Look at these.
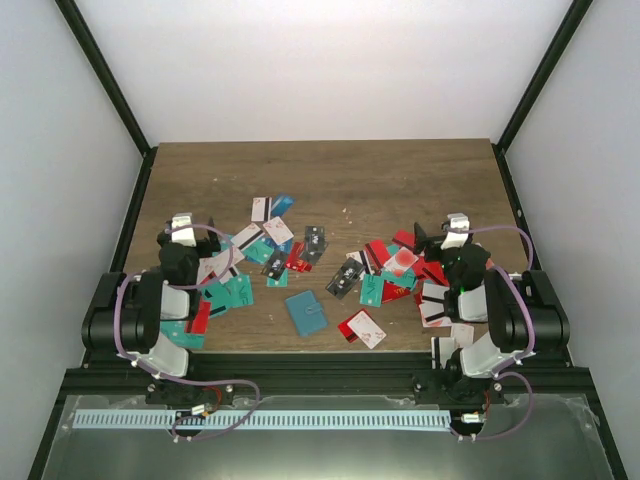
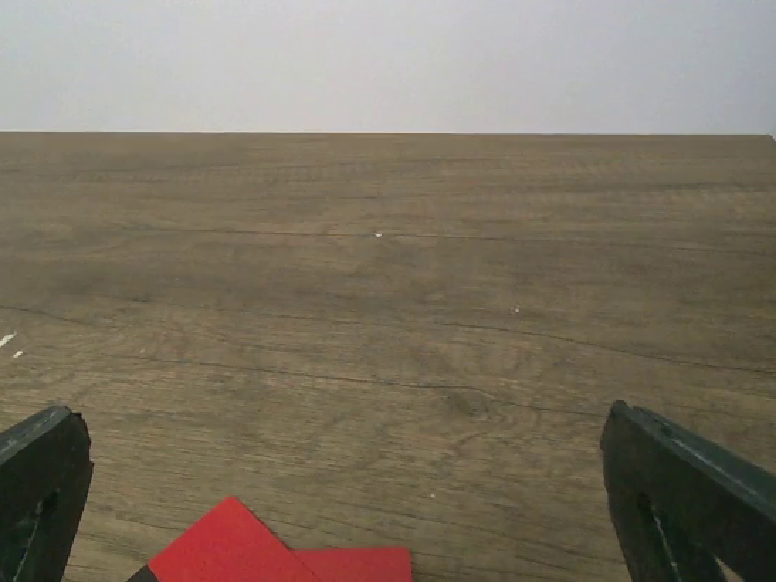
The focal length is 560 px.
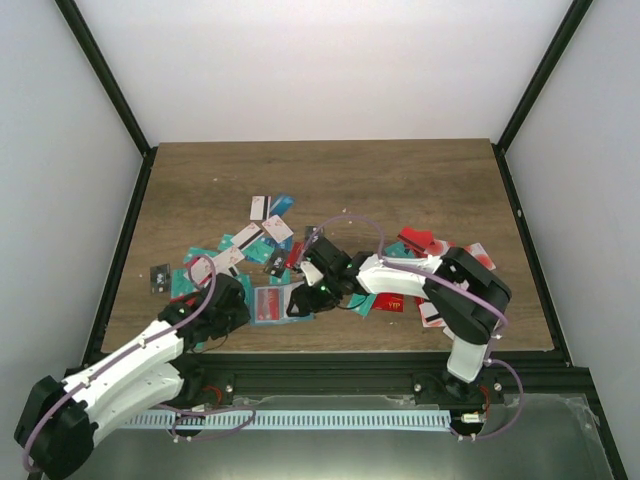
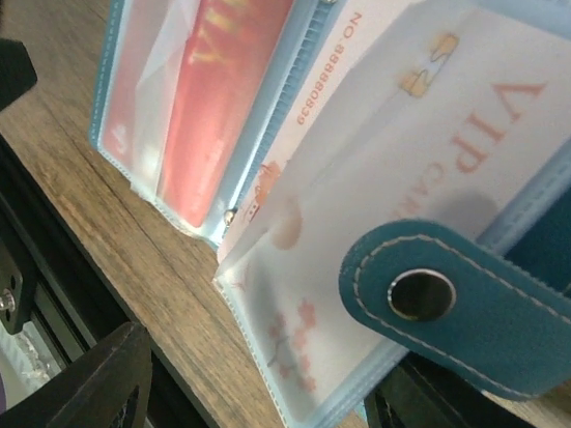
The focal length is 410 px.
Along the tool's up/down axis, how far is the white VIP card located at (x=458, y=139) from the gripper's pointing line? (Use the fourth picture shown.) up: 0.051 metres
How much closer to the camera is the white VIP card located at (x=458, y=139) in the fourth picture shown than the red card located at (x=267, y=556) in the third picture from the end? 0.121 metres
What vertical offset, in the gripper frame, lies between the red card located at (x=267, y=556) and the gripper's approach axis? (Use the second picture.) down: 0.111 metres
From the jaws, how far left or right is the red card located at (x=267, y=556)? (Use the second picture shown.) left: 0.026 metres
